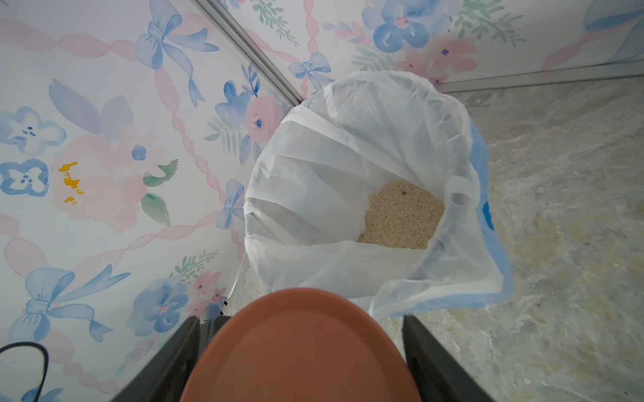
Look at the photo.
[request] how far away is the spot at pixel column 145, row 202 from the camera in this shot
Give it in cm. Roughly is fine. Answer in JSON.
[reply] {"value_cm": 52}
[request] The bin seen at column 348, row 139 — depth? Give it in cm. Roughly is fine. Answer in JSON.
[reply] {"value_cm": 31}
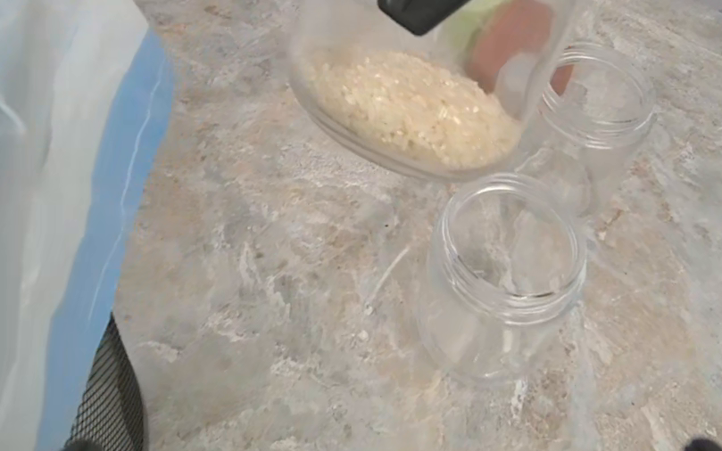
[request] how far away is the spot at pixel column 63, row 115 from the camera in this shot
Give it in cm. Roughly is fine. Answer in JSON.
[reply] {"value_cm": 16}
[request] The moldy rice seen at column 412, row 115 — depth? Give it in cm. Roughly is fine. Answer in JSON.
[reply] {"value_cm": 18}
